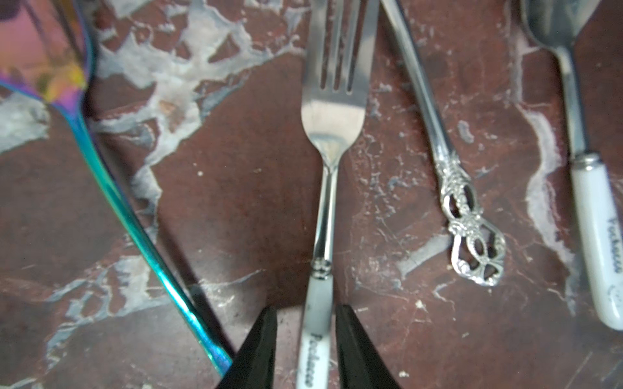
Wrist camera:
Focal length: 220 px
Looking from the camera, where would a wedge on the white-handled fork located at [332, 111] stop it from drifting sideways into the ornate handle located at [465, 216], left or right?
Right
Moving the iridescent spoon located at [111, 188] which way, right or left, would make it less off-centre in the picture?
Right
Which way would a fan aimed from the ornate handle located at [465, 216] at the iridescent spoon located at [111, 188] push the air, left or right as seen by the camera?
Left
